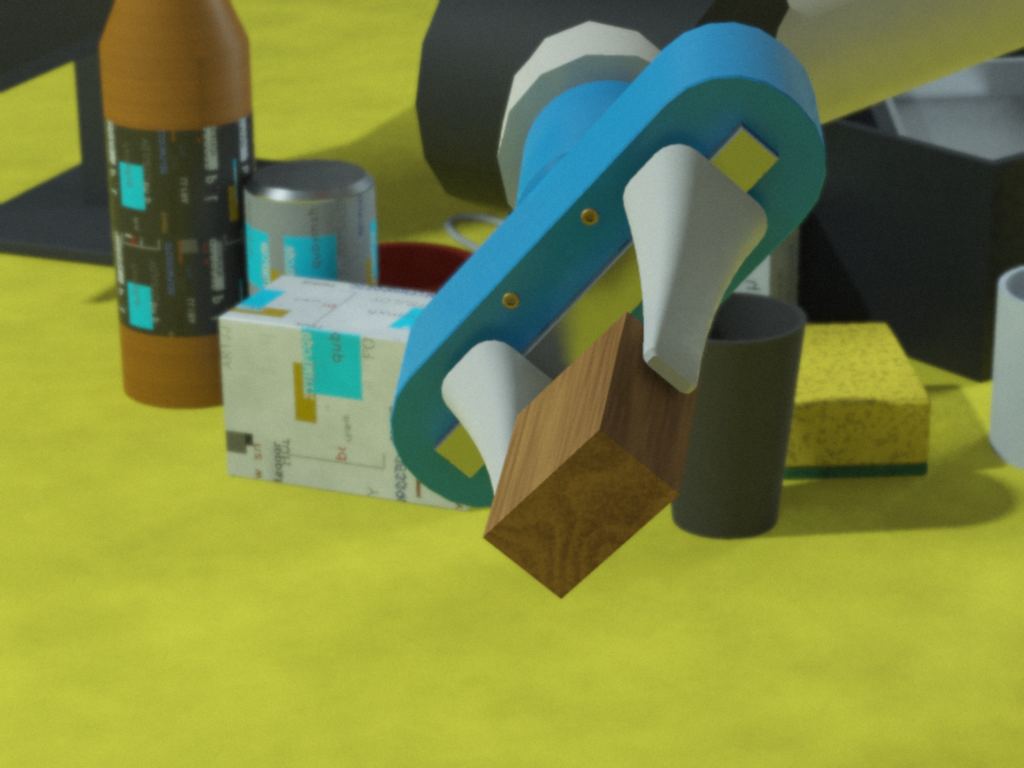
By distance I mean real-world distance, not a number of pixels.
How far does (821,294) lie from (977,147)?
17.2 cm

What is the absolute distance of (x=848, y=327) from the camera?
132.0 cm

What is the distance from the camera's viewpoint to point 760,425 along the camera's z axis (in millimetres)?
1148

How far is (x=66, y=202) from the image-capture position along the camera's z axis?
1648 mm

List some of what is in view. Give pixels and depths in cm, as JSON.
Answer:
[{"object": "sponge", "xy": [857, 407], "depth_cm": 122.3}]

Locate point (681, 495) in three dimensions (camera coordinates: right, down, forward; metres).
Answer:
(0.078, 0.051, 1.173)

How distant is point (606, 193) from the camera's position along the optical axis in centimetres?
71.4

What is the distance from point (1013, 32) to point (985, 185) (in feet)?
1.26

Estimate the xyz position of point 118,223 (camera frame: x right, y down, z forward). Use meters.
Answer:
(-0.202, -0.082, 1.312)

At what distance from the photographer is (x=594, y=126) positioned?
0.76 m

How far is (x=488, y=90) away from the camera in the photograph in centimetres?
87.7

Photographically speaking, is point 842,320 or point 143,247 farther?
point 842,320

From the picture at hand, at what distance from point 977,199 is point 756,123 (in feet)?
2.12

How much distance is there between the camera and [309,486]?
1232 millimetres

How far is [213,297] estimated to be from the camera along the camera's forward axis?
4.309 ft

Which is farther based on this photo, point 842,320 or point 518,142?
point 842,320

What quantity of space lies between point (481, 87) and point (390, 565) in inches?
13.00

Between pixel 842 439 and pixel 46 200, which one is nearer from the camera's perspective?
pixel 842 439
